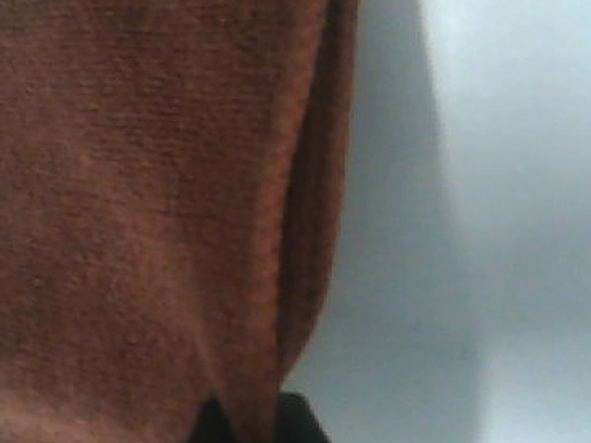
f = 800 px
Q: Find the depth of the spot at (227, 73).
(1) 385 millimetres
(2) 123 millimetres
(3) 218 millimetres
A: 2
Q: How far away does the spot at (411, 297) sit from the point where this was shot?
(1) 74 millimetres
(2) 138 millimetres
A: 2
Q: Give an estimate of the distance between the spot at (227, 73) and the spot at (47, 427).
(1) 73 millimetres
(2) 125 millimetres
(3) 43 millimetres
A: 1
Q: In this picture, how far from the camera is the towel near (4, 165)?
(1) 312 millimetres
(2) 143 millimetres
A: 2
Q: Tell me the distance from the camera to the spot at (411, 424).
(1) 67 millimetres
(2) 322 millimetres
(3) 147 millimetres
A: 3
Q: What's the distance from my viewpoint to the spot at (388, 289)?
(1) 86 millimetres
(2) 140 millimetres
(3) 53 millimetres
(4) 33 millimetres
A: 2
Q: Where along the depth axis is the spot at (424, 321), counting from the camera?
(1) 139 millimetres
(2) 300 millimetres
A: 1
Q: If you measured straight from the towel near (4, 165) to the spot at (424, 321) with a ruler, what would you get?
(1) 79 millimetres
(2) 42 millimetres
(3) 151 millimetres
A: 1
